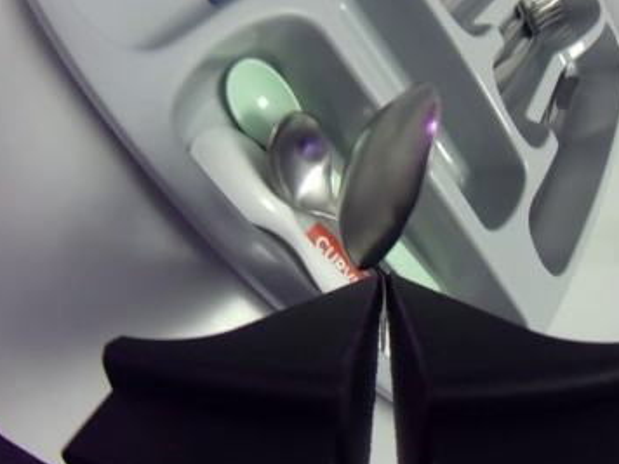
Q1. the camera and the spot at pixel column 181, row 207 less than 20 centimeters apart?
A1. yep

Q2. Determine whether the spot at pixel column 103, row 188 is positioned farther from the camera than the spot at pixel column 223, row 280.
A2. nope

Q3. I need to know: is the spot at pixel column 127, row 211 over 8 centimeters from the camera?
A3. yep

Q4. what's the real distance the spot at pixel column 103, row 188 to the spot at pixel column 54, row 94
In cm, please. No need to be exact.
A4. 4 centimeters

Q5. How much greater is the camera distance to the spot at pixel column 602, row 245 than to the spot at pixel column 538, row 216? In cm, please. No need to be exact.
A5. 9 centimeters

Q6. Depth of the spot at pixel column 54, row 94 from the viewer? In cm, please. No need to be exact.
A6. 11 centimeters

